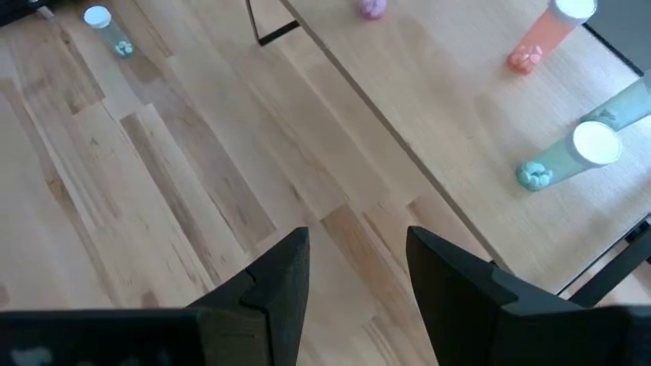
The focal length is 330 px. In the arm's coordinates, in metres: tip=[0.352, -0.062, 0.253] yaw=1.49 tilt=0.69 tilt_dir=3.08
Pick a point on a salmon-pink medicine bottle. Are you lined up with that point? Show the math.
Salmon-pink medicine bottle: pixel (566, 21)
Spot straight below the gripper: (345, 278)
Gap right in the picture ≈ 0.140 m
Gap up in the picture ≈ 0.148 m
Picture right, in the arm's axes = (cos(yaw), sin(yaw)) = (cos(1.49), sin(1.49)) = (0.081, 0.997)
Picture up, in the arm's axes = (-sin(yaw), cos(yaw)) = (-0.997, 0.081)
Move = gap right × picture right + gap up × picture up = 0.140 × (0.081, 0.997) + 0.148 × (-0.997, 0.081) = (-0.136, 0.152) m
Goal = tip + move = (0.352, -0.062) + (-0.136, 0.152) = (0.216, 0.090) m
Distance to move = √((-0.136)² + 0.152²) = 0.204 m
Lined up (within 0.02 m)? 0.204 ≥ 0.02, so no
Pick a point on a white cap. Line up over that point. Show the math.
White cap: pixel (96, 15)
Spot straight below the gripper: (345, 278)
Gap right in the picture ≈ -0.287 m
Gap up in the picture ≈ 0.290 m
Picture right, in the arm's axes = (cos(yaw), sin(yaw)) = (cos(1.49), sin(1.49)) = (0.081, 0.997)
Picture up, in the arm's axes = (-sin(yaw), cos(yaw)) = (-0.997, 0.081)
Move = gap right × picture right + gap up × picture up = -0.287 × (0.081, 0.997) + 0.290 × (-0.997, 0.081) = (-0.312, -0.263) m
Goal = tip + move = (0.352, -0.062) + (-0.312, -0.263) = (0.040, -0.325) m
Distance to move = √((-0.312)² + (-0.263)²) = 0.408 m
Lined up to begin with (within 0.02 m)? 0.408 ≥ 0.02, so no
